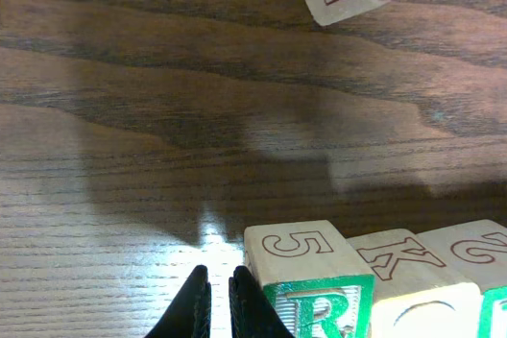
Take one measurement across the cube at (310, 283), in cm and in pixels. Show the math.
Actual span: about 2.9 cm
Endpoints: (259, 283), (374, 283)
Span in pixels = 374 - 259 = 115 px
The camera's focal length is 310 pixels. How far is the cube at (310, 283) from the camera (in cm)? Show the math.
Distance = focal length * actual span / span in pixels = 310 * 2.9 / 115 = 7.8 cm
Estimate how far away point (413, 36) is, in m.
0.091
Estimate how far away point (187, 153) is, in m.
0.096
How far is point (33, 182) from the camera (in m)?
0.096
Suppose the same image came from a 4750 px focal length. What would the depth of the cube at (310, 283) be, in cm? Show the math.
Distance = focal length * actual span / span in pixels = 4750 * 2.9 / 115 = 119.8 cm
